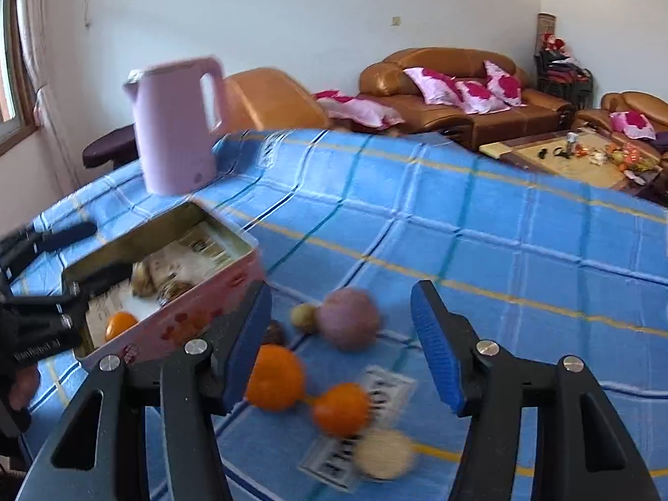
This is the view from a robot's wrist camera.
the purple fruit grasp width (inches): 1.8
distant one of the large orange near (275, 387), the purple fruit: purple fruit
line length the large orange near (275, 387) to the purple fruit near (348, 317) (inches): 2.8
